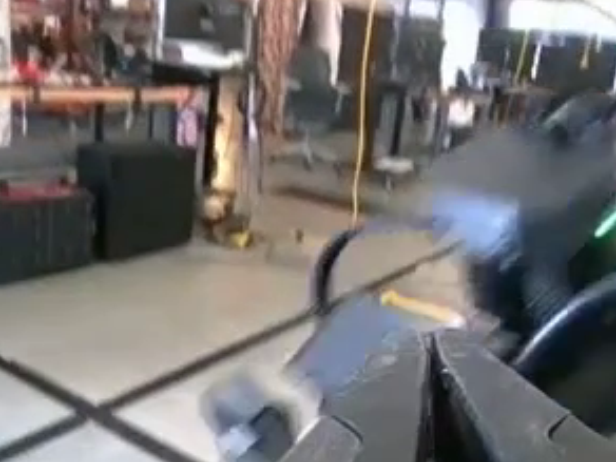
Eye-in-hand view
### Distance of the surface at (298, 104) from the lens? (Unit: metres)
5.48 m.

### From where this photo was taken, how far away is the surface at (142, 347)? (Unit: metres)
2.70 m.

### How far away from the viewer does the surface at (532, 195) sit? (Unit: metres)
0.21 m.

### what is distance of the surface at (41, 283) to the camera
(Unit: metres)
3.24 m.

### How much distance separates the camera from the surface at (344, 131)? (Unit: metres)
5.48 m.

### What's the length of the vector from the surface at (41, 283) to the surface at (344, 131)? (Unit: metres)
2.90 m.

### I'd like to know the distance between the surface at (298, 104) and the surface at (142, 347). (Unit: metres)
3.19 m.

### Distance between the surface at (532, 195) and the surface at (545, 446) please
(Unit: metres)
0.15 m.

